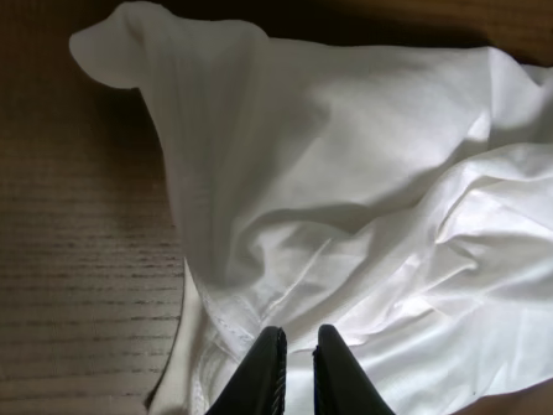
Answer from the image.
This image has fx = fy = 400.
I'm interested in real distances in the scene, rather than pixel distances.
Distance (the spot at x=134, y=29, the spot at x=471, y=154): 12.4 cm.
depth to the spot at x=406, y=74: 13.0 cm.
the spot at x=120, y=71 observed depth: 13.3 cm.
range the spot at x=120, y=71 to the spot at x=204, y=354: 10.6 cm.
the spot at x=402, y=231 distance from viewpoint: 13.9 cm.
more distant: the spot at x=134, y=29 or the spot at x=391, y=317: The spot at x=391, y=317.
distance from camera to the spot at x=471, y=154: 14.3 cm.
